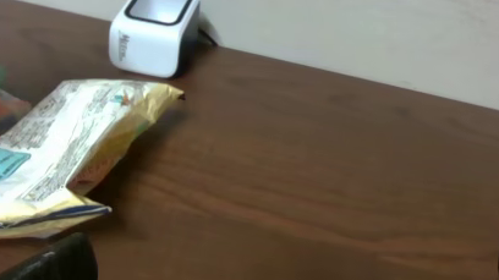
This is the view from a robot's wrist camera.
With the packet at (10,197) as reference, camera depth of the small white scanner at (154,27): farther.
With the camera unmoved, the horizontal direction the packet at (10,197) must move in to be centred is right.
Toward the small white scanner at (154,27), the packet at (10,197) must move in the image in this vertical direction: up.
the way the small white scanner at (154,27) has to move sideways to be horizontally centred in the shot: right.
